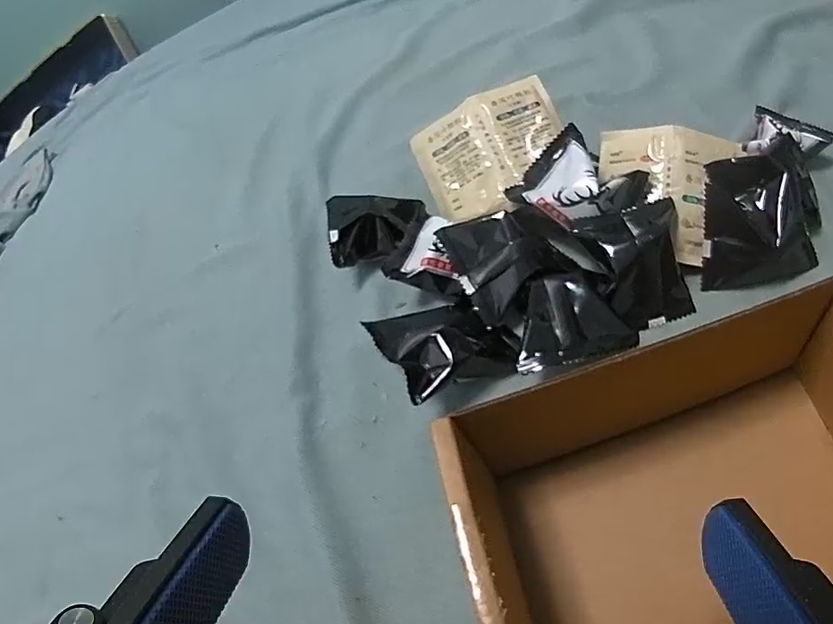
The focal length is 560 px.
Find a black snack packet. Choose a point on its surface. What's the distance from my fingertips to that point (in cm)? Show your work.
Where the fingertips would meet: at (475, 486), depth ≈ 13.1 cm
Black snack packet: at (367, 225), depth ≈ 30.8 cm
Ahead = object depth − fingertip depth = 30.8 − 13.1 = 17.7 cm
Right of the fingertips ≈ -6.2 cm
Down from the fingertips ≈ -10.1 cm
Distance = √(ahead² + right² + down²) = √(17.7² + (-6.2)² + (-10.1)²) = 21.3 cm
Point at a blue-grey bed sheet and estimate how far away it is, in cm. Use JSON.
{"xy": [163, 342], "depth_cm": 33.1}
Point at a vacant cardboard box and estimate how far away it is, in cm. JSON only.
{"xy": [581, 484], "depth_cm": 23.4}
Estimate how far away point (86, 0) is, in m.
1.145
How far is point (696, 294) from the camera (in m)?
0.272
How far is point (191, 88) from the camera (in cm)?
56.9
